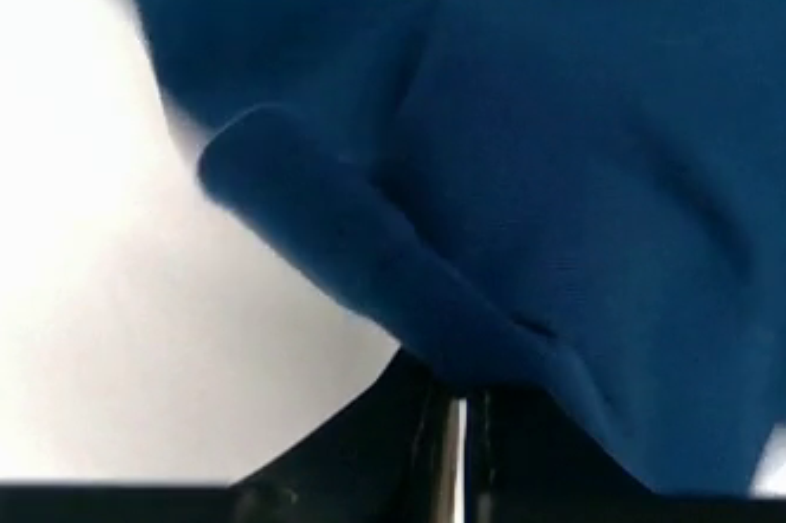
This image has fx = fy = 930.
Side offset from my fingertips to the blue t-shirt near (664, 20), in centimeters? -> 3.8 centimeters to the right, roughly.
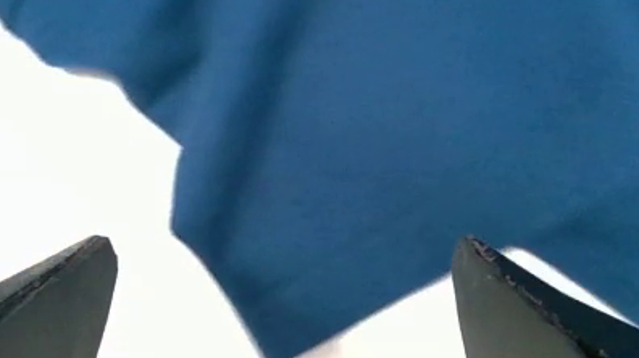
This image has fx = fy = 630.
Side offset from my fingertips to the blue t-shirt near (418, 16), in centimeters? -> 3.9 centimeters to the right, roughly.
